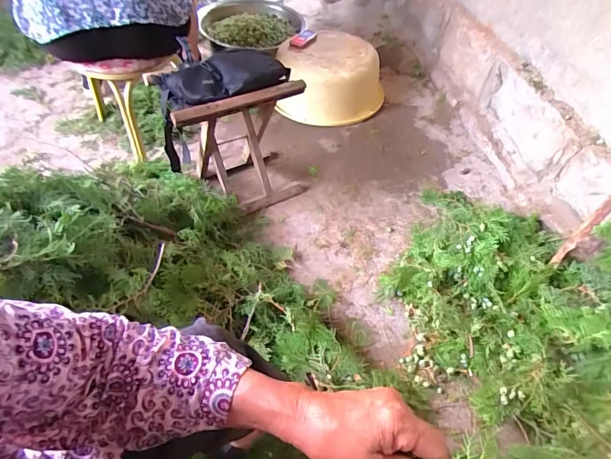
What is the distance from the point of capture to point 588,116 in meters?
0.961

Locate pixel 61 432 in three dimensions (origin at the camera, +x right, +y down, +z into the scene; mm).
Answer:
(-212, 176, 336)

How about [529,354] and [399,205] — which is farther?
[399,205]

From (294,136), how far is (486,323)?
2.670 ft

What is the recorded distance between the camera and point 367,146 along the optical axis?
4.208 feet

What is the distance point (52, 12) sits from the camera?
2.868ft

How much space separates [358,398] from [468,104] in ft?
4.407

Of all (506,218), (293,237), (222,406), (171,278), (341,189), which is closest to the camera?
(222,406)

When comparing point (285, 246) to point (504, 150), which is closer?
point (285, 246)

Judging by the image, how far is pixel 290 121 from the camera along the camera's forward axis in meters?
1.332

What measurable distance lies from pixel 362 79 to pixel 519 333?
0.931 m

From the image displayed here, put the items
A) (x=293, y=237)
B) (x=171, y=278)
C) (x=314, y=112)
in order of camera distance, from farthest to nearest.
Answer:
(x=314, y=112) > (x=293, y=237) > (x=171, y=278)

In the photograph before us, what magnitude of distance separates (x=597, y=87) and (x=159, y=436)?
1.160 meters

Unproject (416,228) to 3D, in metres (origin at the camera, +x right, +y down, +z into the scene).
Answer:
(0.305, -0.004, 1.060)

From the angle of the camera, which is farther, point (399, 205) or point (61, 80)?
point (61, 80)

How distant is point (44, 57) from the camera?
57.93 inches

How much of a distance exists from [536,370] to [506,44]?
101.6 centimetres

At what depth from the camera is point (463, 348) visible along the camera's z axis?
800mm

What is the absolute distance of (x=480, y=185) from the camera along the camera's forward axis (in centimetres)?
118.1

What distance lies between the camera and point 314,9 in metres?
1.896

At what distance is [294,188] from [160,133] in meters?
0.470

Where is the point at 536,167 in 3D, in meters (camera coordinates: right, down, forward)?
(0.646, -0.173, 1.080)

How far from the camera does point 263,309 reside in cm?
78.1
